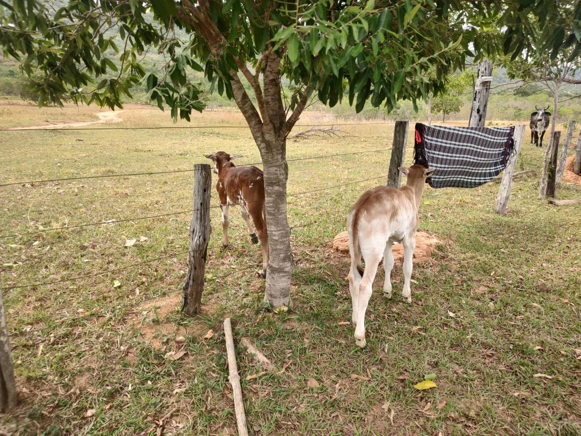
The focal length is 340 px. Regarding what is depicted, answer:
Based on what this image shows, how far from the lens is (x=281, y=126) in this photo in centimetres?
336

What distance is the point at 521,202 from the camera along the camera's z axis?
322 inches

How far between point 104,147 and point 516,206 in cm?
1355

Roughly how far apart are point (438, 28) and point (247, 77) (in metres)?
1.58

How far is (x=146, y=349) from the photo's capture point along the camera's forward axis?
127 inches

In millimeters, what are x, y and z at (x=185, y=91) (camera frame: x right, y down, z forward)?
(-865, -1045, 2834)

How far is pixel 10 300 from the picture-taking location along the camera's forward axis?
394cm

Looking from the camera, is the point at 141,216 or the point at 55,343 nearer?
the point at 55,343

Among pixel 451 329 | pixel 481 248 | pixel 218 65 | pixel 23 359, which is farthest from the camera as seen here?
pixel 481 248

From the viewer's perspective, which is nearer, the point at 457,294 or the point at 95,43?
the point at 95,43

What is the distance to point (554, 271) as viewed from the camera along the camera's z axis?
4.87 metres

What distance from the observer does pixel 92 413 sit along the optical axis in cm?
264

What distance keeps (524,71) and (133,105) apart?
31.4m

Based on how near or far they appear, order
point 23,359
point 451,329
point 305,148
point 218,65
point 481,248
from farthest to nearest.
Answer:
point 305,148 > point 481,248 > point 451,329 > point 23,359 > point 218,65

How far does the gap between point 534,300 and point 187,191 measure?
7.05m

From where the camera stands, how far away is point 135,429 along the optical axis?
8.41 ft

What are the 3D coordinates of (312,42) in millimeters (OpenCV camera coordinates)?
(101, -788, 1540)

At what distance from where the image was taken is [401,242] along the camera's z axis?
170 inches

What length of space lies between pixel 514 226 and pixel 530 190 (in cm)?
350

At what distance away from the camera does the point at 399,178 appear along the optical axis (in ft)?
16.0

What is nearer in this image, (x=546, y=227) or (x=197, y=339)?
(x=197, y=339)

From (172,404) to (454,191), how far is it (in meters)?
8.57

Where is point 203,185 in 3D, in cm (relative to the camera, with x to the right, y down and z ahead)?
(-88, -32, 344)
